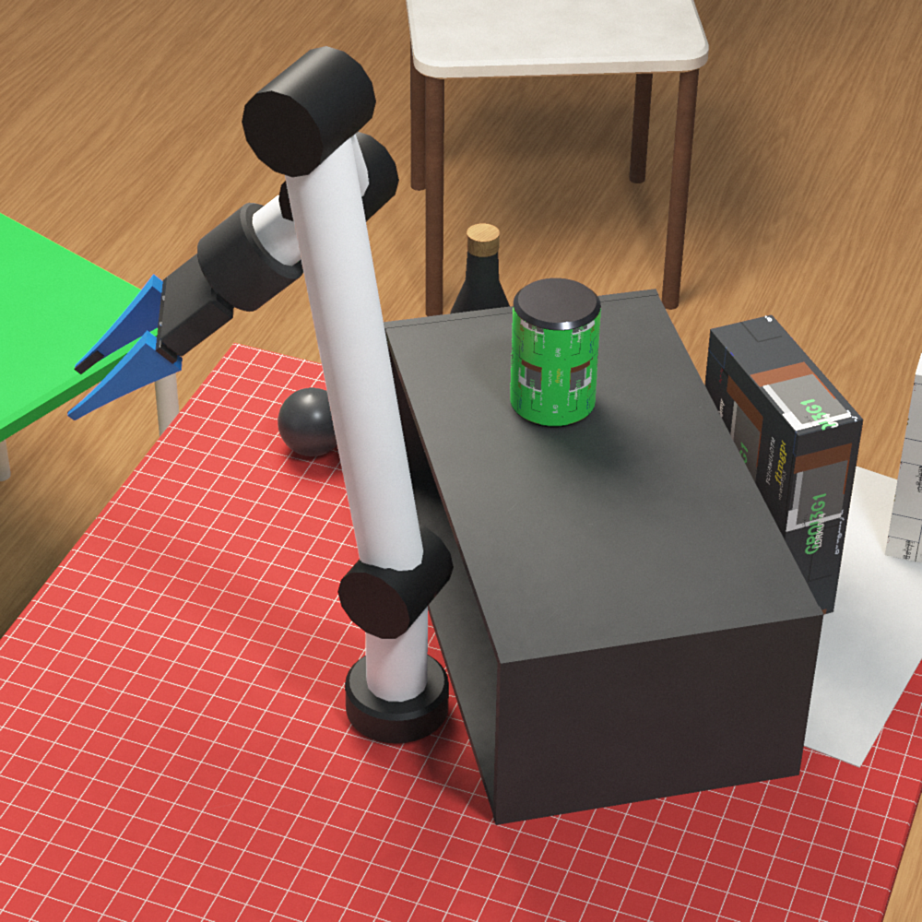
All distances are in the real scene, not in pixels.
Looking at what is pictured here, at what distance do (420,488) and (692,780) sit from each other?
442mm

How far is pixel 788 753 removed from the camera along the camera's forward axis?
1.858 metres

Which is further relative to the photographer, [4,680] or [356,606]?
[4,680]

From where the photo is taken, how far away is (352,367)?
169.4 centimetres

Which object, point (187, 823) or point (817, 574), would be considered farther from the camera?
point (817, 574)

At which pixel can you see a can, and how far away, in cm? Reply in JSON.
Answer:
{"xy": [554, 351], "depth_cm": 188.9}

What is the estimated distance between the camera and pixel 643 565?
5.928ft

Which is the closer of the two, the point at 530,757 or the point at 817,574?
the point at 530,757

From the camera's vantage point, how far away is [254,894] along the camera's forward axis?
177.2 centimetres

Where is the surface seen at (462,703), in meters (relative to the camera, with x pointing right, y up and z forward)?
(0.001, -0.206, 1.925)

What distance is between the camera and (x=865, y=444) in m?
3.362

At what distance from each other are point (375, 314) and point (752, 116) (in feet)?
8.347

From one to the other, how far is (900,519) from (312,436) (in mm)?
556

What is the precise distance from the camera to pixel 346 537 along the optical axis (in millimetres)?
2106

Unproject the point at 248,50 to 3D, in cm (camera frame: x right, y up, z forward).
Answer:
(-40.1, 77.6, 427.5)

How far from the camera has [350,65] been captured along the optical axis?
5.242 feet

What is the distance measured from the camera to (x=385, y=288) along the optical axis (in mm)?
3666

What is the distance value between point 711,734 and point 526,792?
0.156 m
